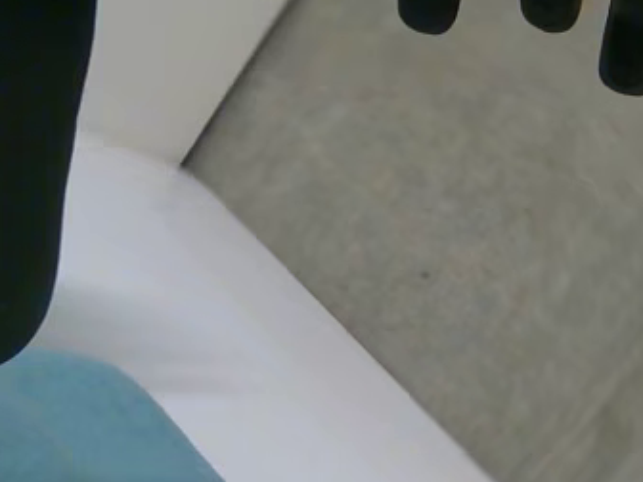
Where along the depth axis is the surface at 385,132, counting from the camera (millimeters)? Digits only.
815
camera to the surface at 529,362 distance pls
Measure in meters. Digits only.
0.672
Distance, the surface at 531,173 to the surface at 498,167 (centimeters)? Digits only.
3.5
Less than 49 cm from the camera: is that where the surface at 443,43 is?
Nope.
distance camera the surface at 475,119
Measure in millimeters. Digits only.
755
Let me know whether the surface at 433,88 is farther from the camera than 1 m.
Nope.
